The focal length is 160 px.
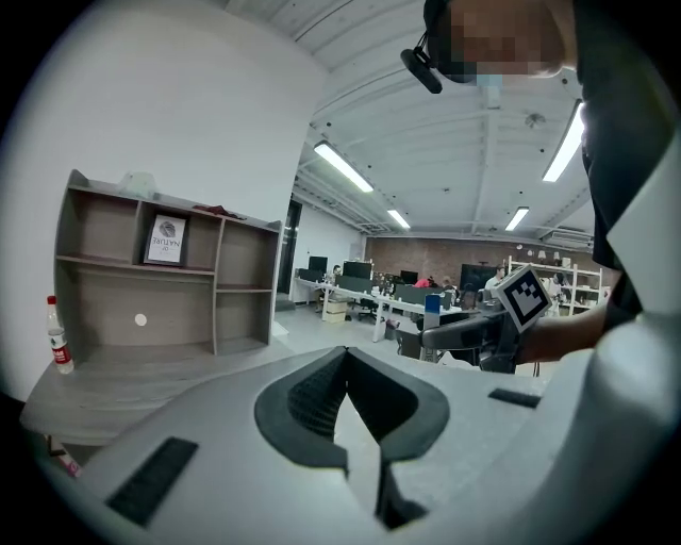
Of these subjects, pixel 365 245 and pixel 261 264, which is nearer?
pixel 261 264

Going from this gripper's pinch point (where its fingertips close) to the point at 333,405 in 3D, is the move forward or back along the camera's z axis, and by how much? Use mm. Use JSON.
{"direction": "back", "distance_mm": 23}

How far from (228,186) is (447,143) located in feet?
7.77

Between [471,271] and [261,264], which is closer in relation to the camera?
[261,264]

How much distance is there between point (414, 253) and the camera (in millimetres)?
4434

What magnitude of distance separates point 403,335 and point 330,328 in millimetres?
1666

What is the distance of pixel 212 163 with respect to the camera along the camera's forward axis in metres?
0.51

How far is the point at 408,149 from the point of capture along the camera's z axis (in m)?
1.79

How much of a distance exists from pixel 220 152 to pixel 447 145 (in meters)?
2.37

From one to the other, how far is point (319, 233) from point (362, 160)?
220.9 cm

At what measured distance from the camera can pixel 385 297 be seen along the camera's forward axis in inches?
94.32

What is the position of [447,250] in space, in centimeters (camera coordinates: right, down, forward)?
(292.9, -54.4, 396.9)

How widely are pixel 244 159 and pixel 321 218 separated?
3.56 metres

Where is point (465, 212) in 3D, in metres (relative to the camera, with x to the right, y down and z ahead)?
(2.829, -1.326, 3.022)

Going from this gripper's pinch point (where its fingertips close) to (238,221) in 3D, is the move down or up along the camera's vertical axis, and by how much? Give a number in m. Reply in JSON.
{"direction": "up", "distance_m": 0.243}

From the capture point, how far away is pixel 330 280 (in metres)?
3.18

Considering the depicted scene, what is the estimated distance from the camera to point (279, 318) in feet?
9.19

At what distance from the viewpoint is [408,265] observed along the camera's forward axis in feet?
14.78

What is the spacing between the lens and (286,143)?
76.8 cm

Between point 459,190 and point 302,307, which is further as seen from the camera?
point 302,307

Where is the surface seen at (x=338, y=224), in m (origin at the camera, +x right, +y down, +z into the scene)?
(-0.078, -1.334, 4.518)

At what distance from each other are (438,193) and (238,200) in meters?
3.28

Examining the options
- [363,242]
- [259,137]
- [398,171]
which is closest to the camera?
[259,137]

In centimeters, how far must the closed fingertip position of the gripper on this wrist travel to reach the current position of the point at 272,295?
69.0

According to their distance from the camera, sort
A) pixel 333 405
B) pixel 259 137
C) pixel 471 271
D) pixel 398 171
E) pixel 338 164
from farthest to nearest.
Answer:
pixel 471 271
pixel 398 171
pixel 338 164
pixel 259 137
pixel 333 405

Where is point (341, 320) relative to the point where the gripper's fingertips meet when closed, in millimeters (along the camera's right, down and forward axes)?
(-20, 991, 3106)

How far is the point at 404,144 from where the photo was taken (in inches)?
67.21
